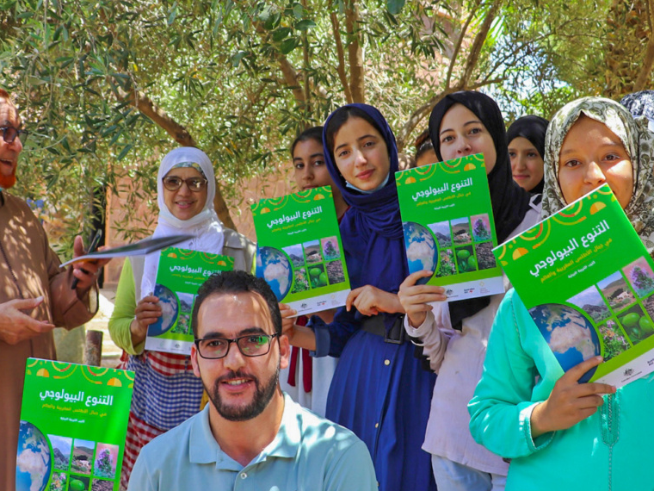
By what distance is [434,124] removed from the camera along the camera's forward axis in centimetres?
388

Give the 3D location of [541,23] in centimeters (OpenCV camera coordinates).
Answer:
(178, -184, 757)

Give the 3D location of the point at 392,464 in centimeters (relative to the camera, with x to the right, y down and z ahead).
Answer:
(24, 81, 344)

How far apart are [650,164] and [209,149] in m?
4.32

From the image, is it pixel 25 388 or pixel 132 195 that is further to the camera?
pixel 132 195

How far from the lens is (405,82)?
7632 millimetres

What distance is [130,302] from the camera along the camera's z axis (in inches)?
179

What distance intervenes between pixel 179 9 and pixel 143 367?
1.76 meters

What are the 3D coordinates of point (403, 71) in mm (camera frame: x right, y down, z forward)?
(633, -1444, 7606)

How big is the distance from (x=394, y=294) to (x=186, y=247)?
4.38 ft

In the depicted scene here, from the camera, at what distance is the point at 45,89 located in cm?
494

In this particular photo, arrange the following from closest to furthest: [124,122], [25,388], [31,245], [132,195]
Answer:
[25,388] < [31,245] < [124,122] < [132,195]

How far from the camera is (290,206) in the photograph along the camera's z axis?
11.7 feet

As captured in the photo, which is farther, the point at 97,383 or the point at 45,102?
the point at 45,102

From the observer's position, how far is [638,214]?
2513 millimetres

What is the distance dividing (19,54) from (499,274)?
297cm

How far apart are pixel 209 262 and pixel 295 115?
238 centimetres

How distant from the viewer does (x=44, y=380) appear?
86.0 inches

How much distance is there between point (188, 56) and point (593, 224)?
15.1 feet

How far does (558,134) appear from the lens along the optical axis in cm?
266

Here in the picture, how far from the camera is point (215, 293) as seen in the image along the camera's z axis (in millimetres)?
2406

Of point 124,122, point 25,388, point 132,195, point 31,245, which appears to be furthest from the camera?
point 132,195

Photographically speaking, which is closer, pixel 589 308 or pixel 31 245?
pixel 589 308
